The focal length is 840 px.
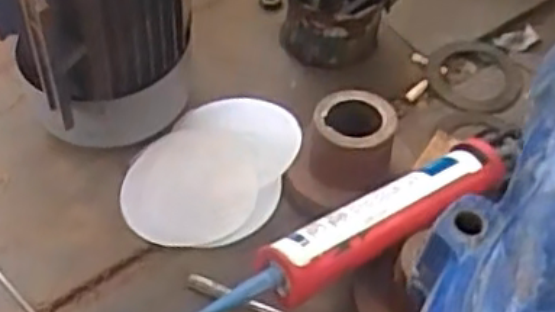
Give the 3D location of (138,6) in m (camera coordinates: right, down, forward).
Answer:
(-0.116, -0.125, 0.689)

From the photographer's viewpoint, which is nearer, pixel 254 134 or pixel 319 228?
pixel 319 228

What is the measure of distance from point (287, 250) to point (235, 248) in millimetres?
92

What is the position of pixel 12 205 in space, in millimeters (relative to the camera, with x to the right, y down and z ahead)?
(-256, 48, 781)

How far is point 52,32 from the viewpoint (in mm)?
636

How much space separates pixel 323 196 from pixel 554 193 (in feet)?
1.687

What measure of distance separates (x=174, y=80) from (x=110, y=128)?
7.6 centimetres

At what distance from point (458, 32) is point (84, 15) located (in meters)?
0.459

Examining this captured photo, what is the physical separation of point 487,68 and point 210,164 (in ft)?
1.014

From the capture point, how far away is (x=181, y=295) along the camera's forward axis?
2.415ft

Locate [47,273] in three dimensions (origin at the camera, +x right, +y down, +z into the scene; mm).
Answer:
(-210, 108, 742)

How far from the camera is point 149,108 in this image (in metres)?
0.778

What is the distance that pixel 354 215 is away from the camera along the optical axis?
2.328 feet

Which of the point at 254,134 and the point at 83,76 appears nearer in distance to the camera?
the point at 83,76

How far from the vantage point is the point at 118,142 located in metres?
0.799

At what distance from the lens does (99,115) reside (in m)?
0.761

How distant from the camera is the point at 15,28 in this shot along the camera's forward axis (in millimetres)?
765

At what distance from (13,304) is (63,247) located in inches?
2.76

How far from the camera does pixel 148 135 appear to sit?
80.8cm

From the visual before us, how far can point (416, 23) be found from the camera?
969mm

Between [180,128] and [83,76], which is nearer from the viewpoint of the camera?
[83,76]
